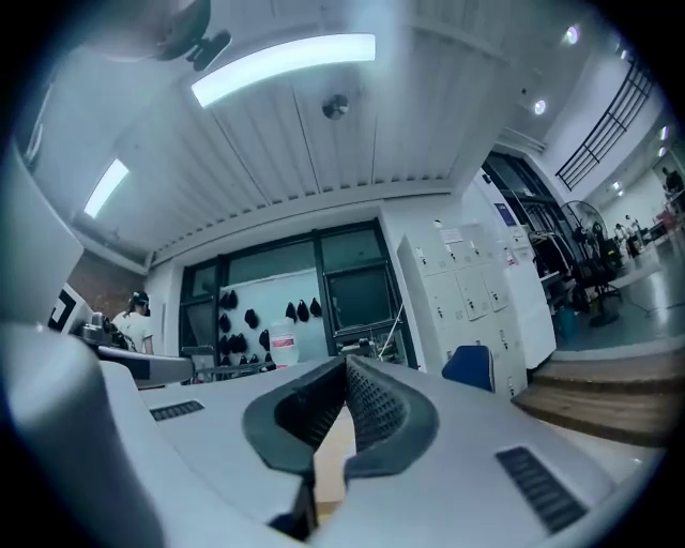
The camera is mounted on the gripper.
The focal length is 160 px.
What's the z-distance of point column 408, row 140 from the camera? 1.71 metres
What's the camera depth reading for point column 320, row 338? 2.19 metres
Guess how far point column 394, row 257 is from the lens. 2.19 metres
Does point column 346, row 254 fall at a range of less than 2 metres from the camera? No
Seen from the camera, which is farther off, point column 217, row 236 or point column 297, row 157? Point column 217, row 236
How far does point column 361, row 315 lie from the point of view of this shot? 2.38 metres
